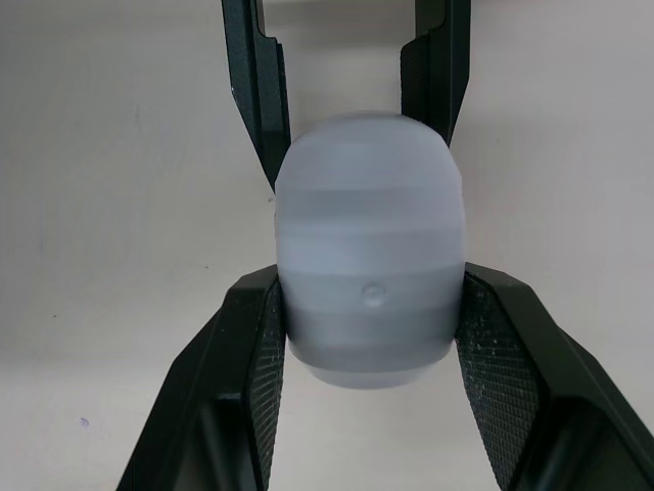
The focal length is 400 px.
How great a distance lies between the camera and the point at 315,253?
7.9cm

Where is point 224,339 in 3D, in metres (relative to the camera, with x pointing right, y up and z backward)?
(-0.017, -0.015, -0.066)

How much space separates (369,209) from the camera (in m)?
0.076

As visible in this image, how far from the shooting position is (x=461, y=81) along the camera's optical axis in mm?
105

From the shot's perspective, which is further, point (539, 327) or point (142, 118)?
point (142, 118)

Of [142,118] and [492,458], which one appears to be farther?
[142,118]

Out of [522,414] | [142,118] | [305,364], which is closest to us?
[522,414]

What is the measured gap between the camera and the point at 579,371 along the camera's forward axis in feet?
0.196

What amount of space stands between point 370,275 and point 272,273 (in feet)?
0.083

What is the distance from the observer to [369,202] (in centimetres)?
7.6

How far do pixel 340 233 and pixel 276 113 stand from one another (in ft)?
0.159

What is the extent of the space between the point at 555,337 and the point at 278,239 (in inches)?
2.18

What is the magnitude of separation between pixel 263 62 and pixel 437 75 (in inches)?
1.81

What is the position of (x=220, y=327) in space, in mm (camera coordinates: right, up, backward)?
(-19, -14, -69)

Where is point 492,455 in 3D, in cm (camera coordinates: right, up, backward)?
(3.1, -3.9, -7.5)

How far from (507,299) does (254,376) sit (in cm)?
4.6

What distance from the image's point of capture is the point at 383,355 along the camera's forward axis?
0.081 meters

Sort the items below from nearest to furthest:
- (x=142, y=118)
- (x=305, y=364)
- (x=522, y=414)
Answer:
(x=522, y=414) < (x=305, y=364) < (x=142, y=118)

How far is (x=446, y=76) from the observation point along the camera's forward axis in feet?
0.341

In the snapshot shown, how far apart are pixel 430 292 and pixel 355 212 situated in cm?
2.2

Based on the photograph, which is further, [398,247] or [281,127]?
[281,127]

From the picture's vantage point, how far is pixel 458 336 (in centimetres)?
9.2

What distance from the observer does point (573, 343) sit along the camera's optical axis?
0.212 feet
